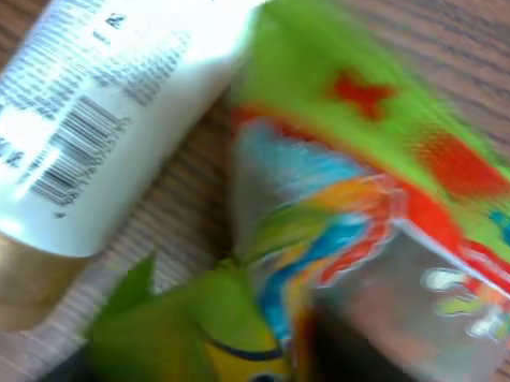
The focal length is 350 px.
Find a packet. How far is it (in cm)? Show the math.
Location: (459, 236)
Edges: (237, 118), (503, 359)
Span in the image = sqrt((503 - 237)^2 + (359 - 118)^2) = 359 px
True span ≈ 13.8 cm
Distance = focal length * true span / span in the image = 350 * 13.8 / 359 = 13.5 cm
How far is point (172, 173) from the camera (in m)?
0.131
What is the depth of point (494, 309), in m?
0.130
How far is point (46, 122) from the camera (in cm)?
8.4
